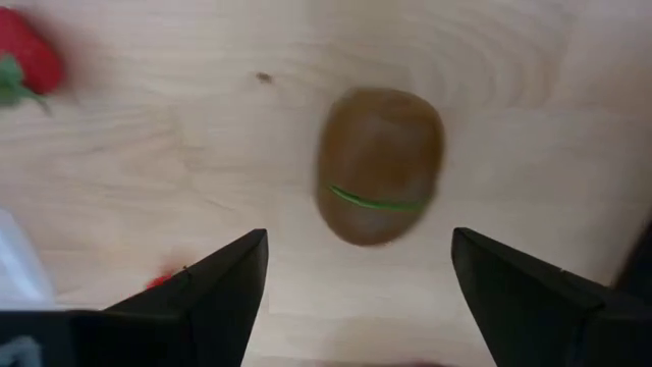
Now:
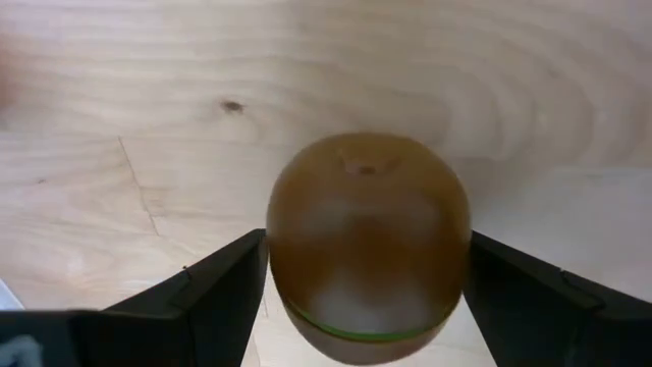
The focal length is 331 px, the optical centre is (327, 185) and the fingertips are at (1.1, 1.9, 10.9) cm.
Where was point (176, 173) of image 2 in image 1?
[217, 134]
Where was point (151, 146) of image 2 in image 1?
[198, 112]
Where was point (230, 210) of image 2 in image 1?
[257, 163]
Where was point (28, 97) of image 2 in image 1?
[95, 78]
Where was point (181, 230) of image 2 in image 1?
[214, 184]
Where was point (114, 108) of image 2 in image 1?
[171, 83]
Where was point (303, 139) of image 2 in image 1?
[316, 100]
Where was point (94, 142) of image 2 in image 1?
[150, 112]
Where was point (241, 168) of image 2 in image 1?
[269, 126]
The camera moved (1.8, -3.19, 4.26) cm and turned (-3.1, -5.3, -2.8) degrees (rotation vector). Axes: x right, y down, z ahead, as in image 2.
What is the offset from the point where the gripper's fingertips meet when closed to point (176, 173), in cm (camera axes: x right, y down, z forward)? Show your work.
Same point in image 1: (217, 134)
Lens distortion: small
With the camera's turn undone = (217, 134) rotated by (3.1, 5.3, 2.8) degrees = (252, 113)
Shift in x = 252 − 176 = 76 px
Pixels from centre = 252 − 327 = -75 px
Depth = (focal length × move right − pixels from centre × move ahead) / shift = (331 × 1.8 − (-75) × 4.26) / 76 = (595.8 − (-319.5)) / 76 = 915.3 / 76 = 12.0 cm
Right of the camera = (x − centre x) × depth / focal length = (176 − 327) × 12.0 / 331 = -5.5 cm
Down from the camera = (y − centre y) × depth / focal length = (173 − 185) × 12.0 / 331 = -0.4 cm
Offset = (right, down, depth) − fingertips = (-5.5, -0.4, 12.0) − (1.1, 1.9, 10.9) = (-6.6, -2.3, 1.1) cm
Is that point where the fingertips would close? no
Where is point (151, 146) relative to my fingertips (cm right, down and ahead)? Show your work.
Same point in image 1: (198, 112)
Lens distortion: small
With the camera's turn undone = (198, 112) rotated by (3.1, 5.3, 2.8) degrees = (235, 90)
Shift in x = 235 − 151 = 84 px
Pixels from centre = 235 − 327 = -92 px
Depth = (focal length × move right − pixels from centre × move ahead) / shift = (331 × 1.8 − (-92) × 4.26) / 84 = (595.8 − (-391.92)) / 84 = 987.72 / 84 = 11.8 cm
Right of the camera = (x − centre x) × depth / focal length = (151 − 327) × 11.8 / 331 = -6.3 cm
Down from the camera = (y − centre y) × depth / focal length = (146 − 185) × 11.8 / 331 = -1.4 cm
Offset = (right, down, depth) − fingertips = (-6.3, -1.4, 11.8) − (1.1, 1.9, 10.9) = (-7.4, -3.3, 0.9) cm
Is that point where the fingertips would close? no
